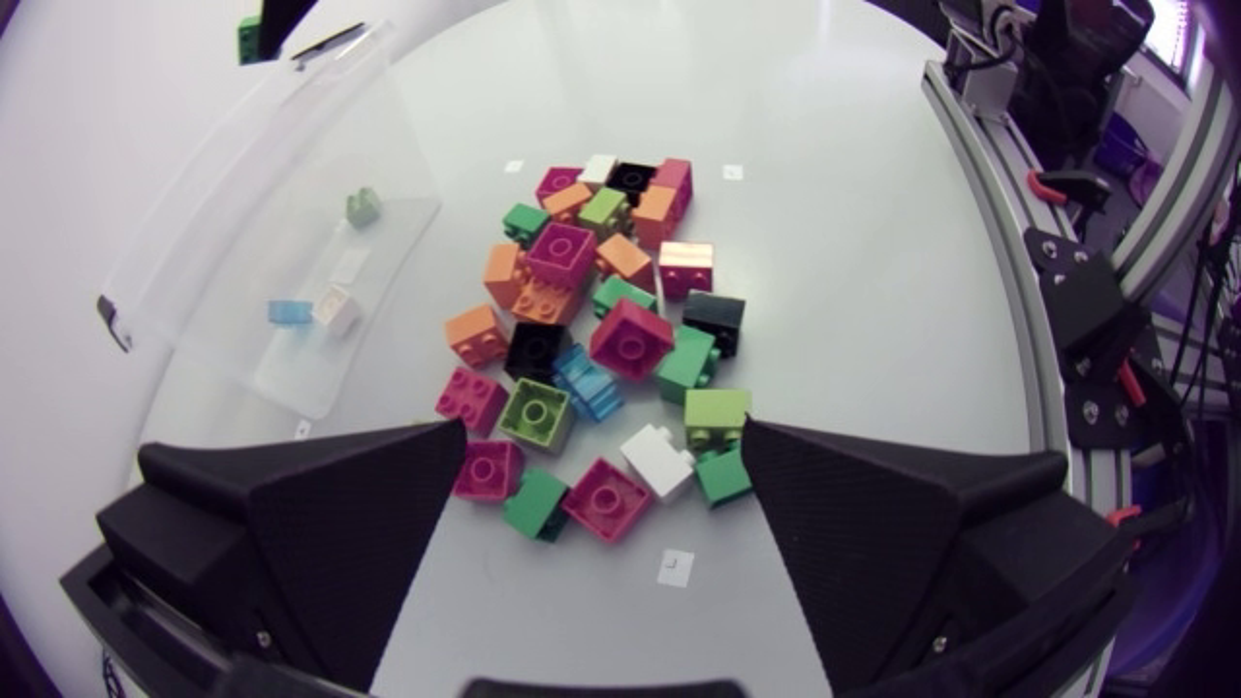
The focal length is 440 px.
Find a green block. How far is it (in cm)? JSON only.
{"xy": [536, 417], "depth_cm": 23.6}
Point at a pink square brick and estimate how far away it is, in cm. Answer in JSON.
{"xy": [631, 340], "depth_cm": 21.8}
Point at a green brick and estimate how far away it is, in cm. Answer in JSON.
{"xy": [687, 367], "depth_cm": 21.4}
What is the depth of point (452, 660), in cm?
17.7
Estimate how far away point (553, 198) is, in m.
0.300
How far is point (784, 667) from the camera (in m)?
0.149
